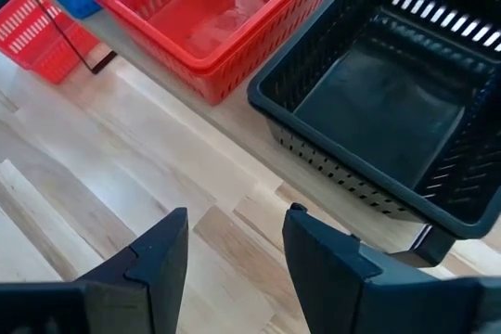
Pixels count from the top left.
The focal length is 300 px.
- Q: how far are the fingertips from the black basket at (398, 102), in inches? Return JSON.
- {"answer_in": 5.9}
